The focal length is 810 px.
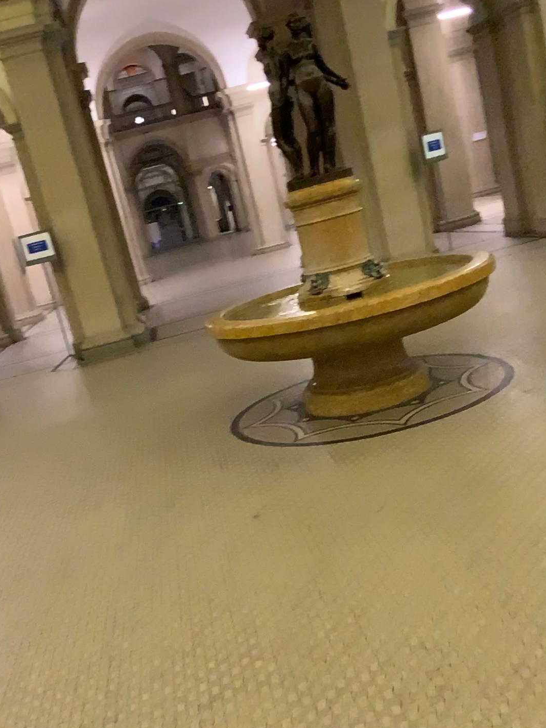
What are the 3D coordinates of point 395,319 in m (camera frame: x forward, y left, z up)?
(4.81, -0.72, 0.26)

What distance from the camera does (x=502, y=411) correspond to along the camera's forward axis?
15.5ft

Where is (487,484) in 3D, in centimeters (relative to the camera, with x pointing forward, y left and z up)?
(379, -99, -56)

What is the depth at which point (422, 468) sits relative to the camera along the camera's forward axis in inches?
164

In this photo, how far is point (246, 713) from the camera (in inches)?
96.4

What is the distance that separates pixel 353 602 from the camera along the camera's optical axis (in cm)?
300

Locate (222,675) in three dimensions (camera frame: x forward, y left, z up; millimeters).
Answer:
(2689, 167, -1048)

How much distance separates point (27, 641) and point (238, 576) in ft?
2.99

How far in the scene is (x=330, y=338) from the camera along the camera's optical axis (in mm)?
4730

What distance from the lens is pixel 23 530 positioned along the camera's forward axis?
4.58 meters

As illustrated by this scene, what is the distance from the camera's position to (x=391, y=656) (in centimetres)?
260

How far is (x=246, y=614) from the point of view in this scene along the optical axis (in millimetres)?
3089

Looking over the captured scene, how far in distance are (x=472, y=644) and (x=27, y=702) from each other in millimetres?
1550

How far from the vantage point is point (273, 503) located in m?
4.18
